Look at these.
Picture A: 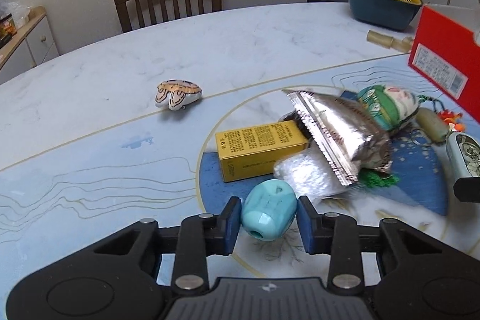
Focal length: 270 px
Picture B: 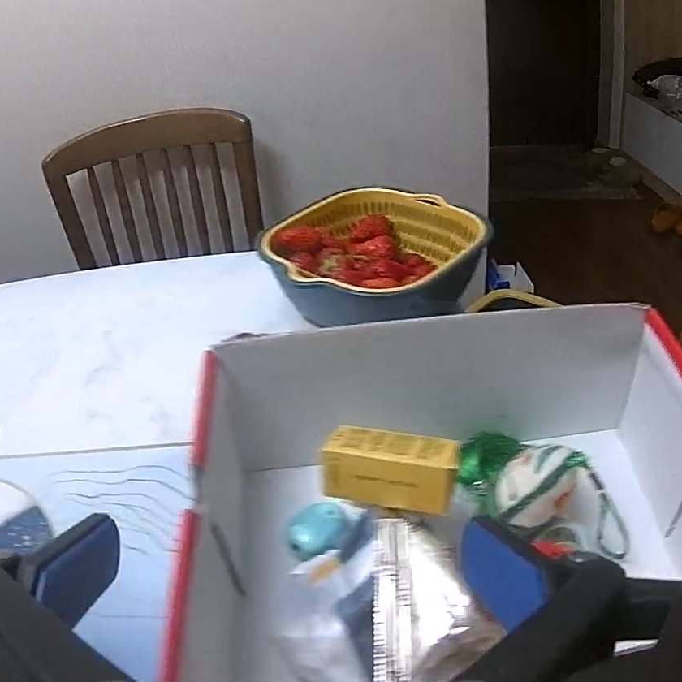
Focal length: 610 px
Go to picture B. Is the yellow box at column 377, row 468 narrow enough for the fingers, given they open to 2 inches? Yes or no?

Yes

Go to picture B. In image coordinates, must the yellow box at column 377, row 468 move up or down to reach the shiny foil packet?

Down

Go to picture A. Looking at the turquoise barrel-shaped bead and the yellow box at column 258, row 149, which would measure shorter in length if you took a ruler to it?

The turquoise barrel-shaped bead

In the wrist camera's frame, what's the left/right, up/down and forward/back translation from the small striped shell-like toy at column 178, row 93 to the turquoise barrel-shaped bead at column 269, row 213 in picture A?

Right: 3.8 inches, down: 3.4 inches and back: 5.2 inches

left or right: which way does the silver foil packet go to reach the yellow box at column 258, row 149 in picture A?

Left

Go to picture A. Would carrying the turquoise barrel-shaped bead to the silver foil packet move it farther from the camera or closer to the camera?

Farther

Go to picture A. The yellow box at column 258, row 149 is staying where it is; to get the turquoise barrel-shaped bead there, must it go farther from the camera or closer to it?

Farther

